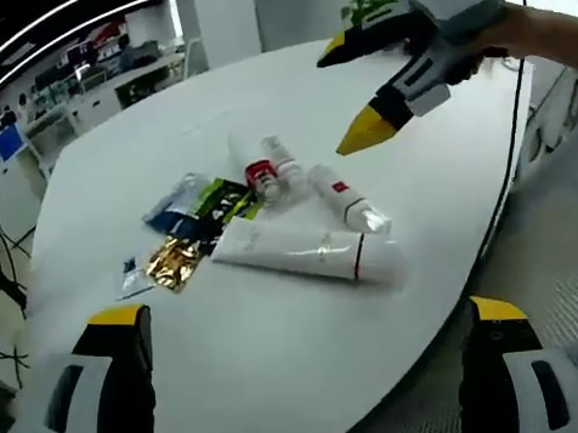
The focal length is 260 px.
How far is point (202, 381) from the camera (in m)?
0.159
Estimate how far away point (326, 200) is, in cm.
31.2
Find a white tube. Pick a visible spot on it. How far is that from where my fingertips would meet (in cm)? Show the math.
Where the fingertips would meet: at (300, 284), depth ≈ 12.4 cm
White tube: at (338, 254), depth ≈ 22.0 cm
Ahead = object depth - fingertip depth = 22.0 - 12.4 = 9.6 cm
Right of the fingertips ≈ 3.2 cm
Down from the fingertips ≈ 1.0 cm
Straight-line distance = √(ahead² + right² + down²) = √(9.6² + 3.2² + 1.0²) = 10.2 cm
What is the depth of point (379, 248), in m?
0.218
